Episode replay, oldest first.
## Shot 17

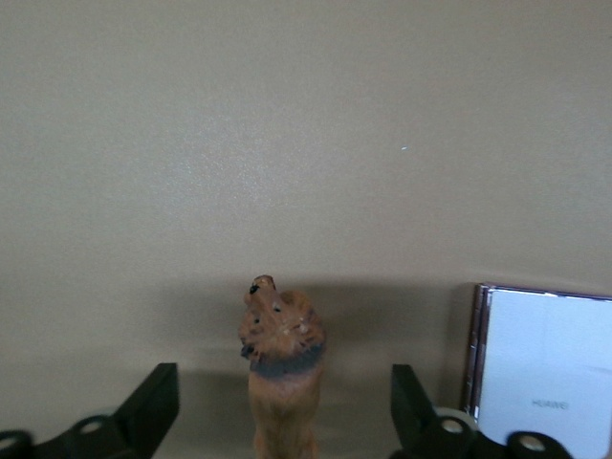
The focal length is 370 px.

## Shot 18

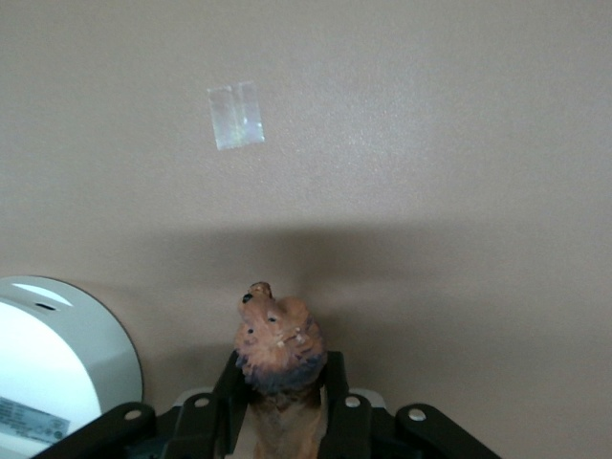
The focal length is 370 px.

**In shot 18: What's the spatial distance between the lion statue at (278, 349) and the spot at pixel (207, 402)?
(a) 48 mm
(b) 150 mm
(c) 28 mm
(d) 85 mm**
c

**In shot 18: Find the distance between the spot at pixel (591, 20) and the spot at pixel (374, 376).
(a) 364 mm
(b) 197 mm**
b

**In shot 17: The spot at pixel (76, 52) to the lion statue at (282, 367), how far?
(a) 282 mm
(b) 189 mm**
b

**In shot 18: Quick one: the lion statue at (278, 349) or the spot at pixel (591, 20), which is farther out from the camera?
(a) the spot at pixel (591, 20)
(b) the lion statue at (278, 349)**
a

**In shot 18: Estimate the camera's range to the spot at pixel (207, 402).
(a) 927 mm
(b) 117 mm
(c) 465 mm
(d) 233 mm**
b

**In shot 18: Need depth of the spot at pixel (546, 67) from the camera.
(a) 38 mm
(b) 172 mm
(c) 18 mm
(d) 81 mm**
b

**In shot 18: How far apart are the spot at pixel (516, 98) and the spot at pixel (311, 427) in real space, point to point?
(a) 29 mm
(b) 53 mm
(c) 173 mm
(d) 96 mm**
c

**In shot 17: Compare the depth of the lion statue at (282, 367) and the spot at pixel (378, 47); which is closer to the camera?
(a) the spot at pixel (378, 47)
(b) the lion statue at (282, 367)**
b

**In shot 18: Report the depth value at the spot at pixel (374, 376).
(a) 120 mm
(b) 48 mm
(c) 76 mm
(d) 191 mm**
d

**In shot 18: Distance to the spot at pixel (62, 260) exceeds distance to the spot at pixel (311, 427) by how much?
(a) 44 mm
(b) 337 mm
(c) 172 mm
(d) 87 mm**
a

